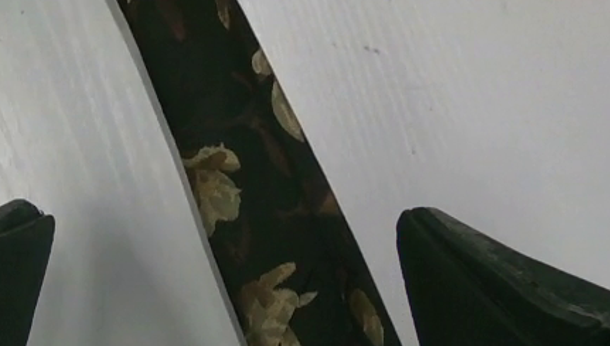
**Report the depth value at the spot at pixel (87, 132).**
18.4cm

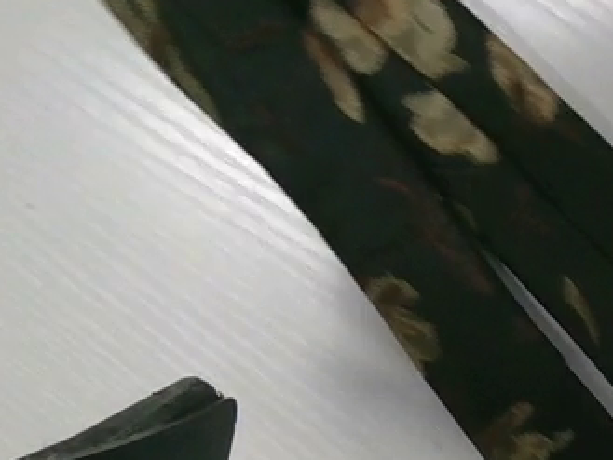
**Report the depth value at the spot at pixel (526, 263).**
16.8cm

